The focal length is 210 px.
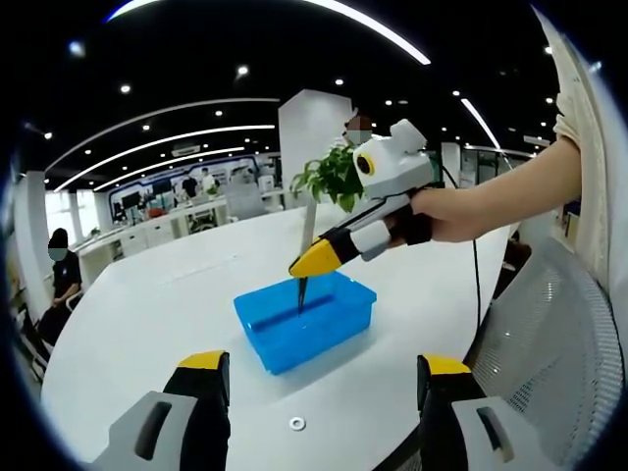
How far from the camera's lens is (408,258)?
48.7 cm

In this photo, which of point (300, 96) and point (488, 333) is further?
point (300, 96)

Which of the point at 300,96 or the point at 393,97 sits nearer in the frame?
the point at 300,96

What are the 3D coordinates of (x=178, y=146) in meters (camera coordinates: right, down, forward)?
(-3.629, -2.683, 3.603)

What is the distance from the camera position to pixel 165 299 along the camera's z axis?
1.192ft

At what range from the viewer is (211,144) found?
4.012 m

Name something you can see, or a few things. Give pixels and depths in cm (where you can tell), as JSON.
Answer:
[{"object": "container", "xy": [305, 318], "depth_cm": 30.6}, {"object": "potted plant", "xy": [329, 177], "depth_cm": 71.1}, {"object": "white mesh chair", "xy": [549, 343]}, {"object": "tweezers", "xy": [301, 287], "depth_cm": 20.8}]

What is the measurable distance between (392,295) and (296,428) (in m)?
0.268

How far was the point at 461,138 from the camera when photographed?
3.741m

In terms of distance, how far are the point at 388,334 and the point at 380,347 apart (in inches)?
1.16

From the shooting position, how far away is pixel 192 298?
1.215ft

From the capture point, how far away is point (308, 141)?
2725 millimetres

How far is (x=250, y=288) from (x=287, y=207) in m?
3.226

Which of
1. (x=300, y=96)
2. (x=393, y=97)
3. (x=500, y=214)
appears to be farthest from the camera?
(x=393, y=97)

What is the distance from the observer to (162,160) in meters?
3.509

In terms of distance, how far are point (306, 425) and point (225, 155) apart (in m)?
5.479

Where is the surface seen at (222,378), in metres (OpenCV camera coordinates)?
(-0.049, 0.058, 0.076)

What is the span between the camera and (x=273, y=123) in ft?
13.418
